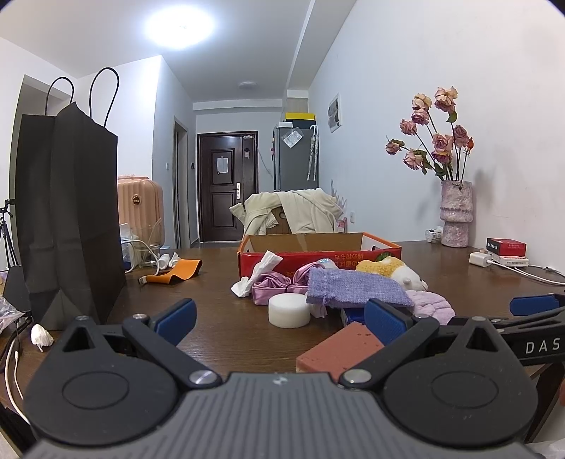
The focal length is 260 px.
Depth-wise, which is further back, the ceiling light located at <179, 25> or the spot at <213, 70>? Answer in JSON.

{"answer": "spot at <213, 70>"}

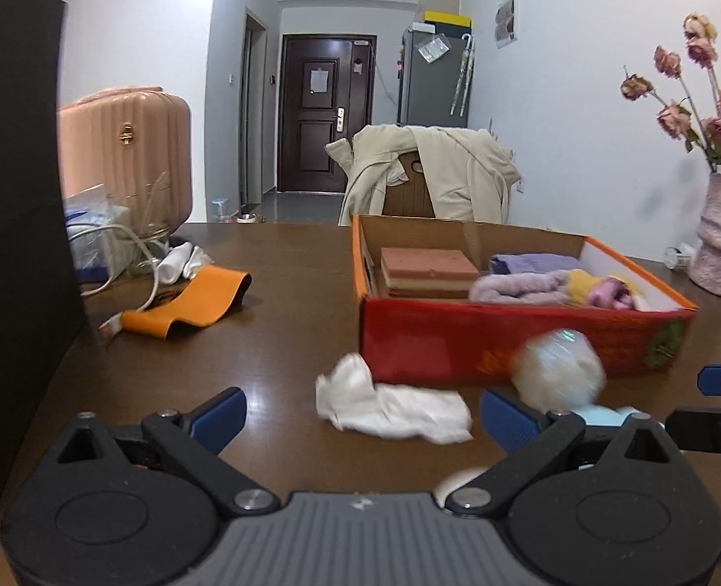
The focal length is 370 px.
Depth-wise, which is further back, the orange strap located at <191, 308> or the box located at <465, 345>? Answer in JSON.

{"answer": "orange strap"}

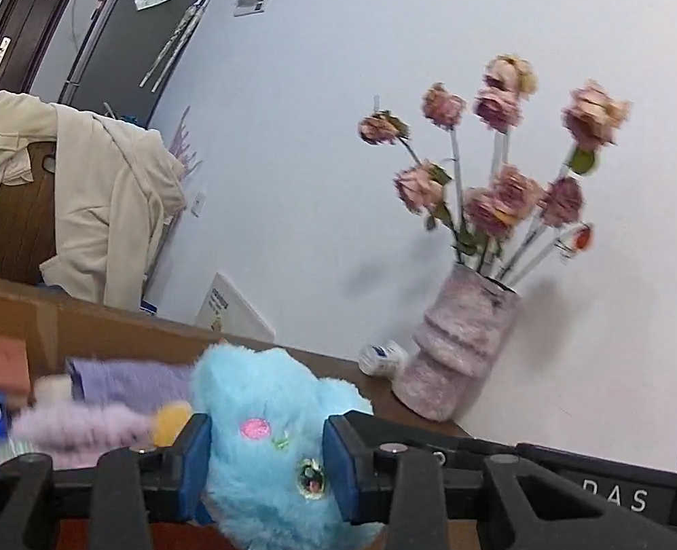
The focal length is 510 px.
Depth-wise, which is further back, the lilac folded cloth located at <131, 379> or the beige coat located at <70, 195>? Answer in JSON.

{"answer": "beige coat"}

